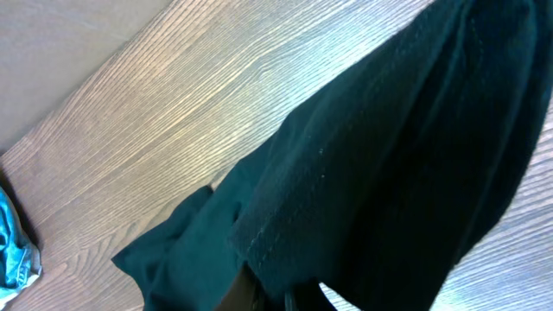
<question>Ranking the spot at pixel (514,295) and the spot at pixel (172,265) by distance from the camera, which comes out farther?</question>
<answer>the spot at pixel (172,265)</answer>
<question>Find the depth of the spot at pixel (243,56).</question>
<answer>371 millimeters</answer>
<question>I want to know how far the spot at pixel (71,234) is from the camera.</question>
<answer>498 millimeters</answer>
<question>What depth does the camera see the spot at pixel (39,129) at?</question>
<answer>521 millimeters</answer>
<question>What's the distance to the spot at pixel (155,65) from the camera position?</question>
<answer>423 millimeters</answer>
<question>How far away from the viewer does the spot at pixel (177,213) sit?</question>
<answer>412 millimeters</answer>
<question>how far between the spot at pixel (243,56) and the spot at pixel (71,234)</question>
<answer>442 millimeters</answer>
